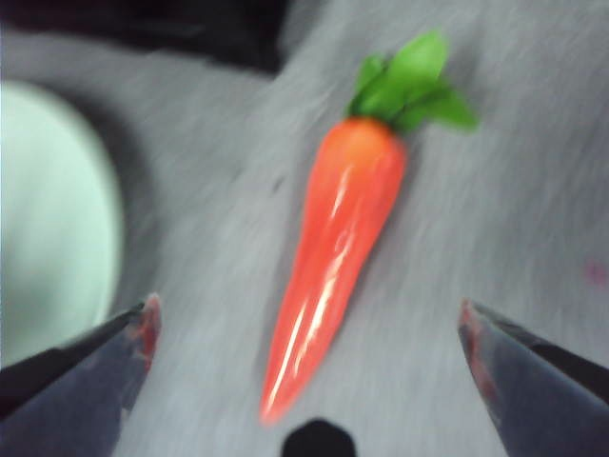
Tell me the along-axis distance from the gripper's tips to the carrot at 339,248. [centimetres] Roughly is fine.
6 cm
Is the carrot at 339,248 located at the right of the gripper, in this picture? Write 1 for yes and 0 for no.
1
